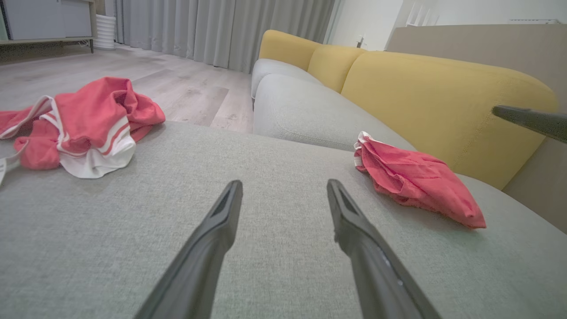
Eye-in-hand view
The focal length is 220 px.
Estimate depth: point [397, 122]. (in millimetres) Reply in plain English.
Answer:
The distance from the camera to point [397, 122] is 992 mm.
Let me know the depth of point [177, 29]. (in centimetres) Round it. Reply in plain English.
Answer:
Point [177, 29] sits 311 cm from the camera.
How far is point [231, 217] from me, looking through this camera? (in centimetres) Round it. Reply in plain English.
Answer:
In camera coordinates, point [231, 217] has a depth of 9 cm.
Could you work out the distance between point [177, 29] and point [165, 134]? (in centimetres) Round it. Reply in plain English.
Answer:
The distance separating point [177, 29] and point [165, 134] is roughly 370 cm.
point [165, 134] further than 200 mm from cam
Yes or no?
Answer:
Yes.
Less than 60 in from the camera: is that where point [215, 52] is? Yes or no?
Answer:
No.
